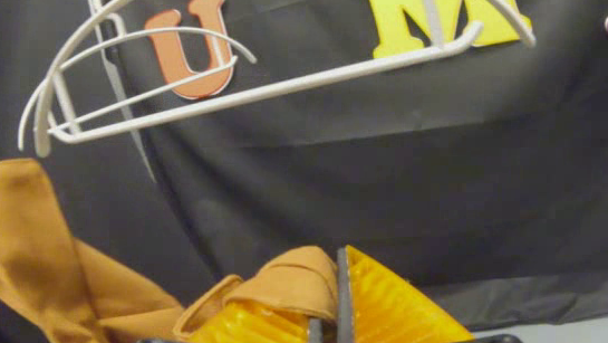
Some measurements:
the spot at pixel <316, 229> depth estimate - 102.4 cm.
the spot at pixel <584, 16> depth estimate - 49.4 cm.
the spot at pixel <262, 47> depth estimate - 79.9 cm.
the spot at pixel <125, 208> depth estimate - 101.9 cm.
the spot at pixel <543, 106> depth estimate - 63.8 cm.
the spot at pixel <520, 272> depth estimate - 93.1 cm.
